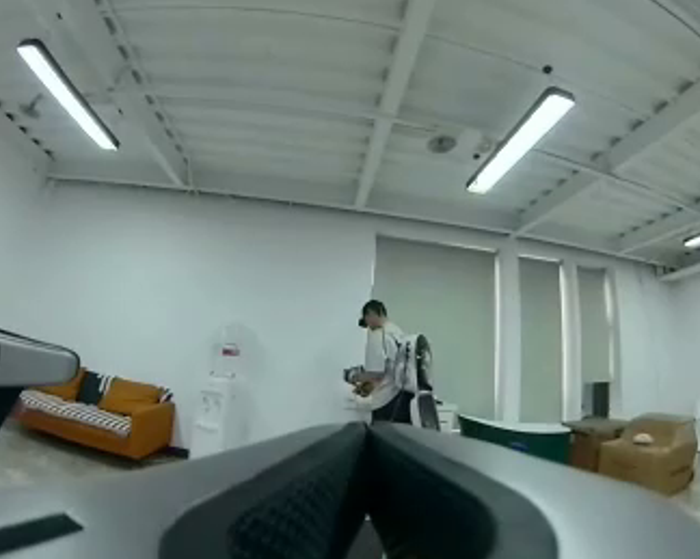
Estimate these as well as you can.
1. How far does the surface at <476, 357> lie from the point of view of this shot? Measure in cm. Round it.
Looks like 338 centimeters.
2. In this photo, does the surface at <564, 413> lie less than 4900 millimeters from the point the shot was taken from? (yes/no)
yes
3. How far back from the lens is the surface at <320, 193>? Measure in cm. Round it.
Maybe 333 centimeters.
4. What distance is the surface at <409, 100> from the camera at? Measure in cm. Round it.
Close to 202 centimeters.
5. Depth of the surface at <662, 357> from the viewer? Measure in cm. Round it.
I'd estimate 337 centimeters.
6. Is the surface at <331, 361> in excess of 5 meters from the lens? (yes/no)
no
